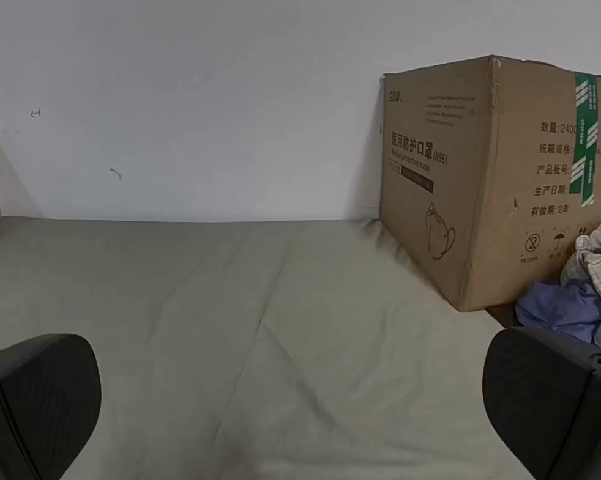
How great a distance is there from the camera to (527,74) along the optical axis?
490mm

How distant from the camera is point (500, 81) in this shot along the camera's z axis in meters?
0.493

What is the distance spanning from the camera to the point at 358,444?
401 mm

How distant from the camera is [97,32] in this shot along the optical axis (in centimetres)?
89.5

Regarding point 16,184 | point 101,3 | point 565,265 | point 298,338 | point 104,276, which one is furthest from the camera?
point 16,184

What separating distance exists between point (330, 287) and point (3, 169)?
4.309 ft

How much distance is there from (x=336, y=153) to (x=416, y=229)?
0.409 metres

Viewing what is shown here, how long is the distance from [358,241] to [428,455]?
69.7cm

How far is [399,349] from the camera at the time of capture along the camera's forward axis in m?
0.575

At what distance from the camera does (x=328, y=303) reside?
712mm

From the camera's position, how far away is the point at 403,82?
88.8 centimetres

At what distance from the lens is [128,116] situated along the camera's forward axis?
1023 millimetres

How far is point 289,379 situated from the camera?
1.687 ft

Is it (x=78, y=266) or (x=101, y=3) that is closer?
(x=78, y=266)

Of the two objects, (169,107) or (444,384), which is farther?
(169,107)

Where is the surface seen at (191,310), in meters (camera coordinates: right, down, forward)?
(-0.215, 0.146, 0.672)

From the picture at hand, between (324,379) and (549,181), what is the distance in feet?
1.820

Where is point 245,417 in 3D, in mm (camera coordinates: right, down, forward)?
(-73, 246, 442)

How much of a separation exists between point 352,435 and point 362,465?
49mm

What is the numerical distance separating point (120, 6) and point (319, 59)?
2.346 feet

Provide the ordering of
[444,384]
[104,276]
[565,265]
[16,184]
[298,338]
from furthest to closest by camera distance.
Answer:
[16,184] → [104,276] → [565,265] → [298,338] → [444,384]

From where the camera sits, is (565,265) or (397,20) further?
(397,20)

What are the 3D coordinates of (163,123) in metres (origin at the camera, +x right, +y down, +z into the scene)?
(-0.459, -0.372, 1.045)
